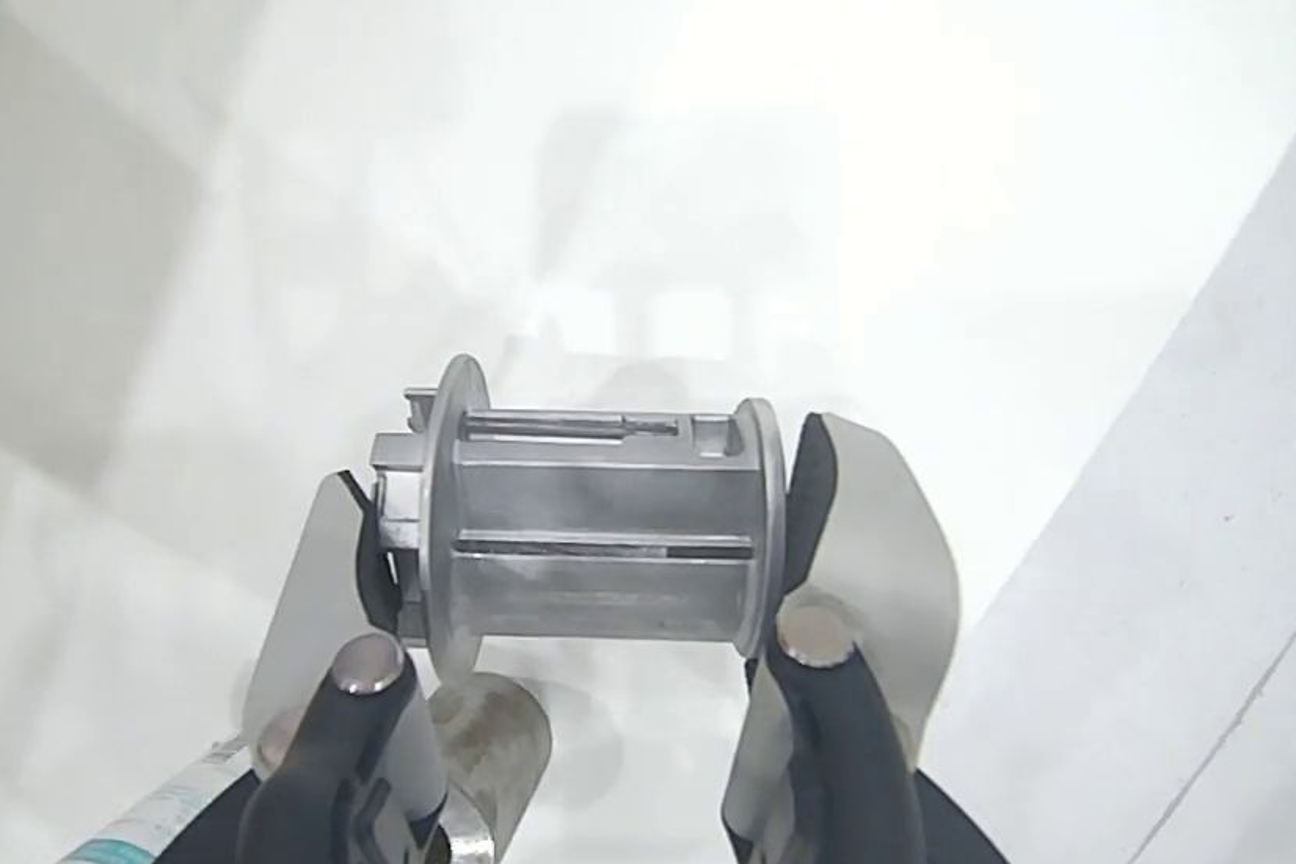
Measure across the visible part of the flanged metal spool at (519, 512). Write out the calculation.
True size ≈ 6.0 cm
Endpoints: (364, 522), (784, 497)
Size in pixels = √((784 - 364)² + (522 - 497)²) = 421 px
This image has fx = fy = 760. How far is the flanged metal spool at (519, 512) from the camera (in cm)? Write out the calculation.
Depth = focal length × true size / size in pixels = 760 × 6.0 / 421 = 10.8 cm
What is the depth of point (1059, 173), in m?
0.16
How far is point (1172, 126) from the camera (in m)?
0.15
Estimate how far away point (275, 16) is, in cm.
18.7
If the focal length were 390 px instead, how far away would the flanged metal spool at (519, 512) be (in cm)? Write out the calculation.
Depth = focal length × true size / size in pixels = 390 × 6.0 / 421 = 5.6 cm
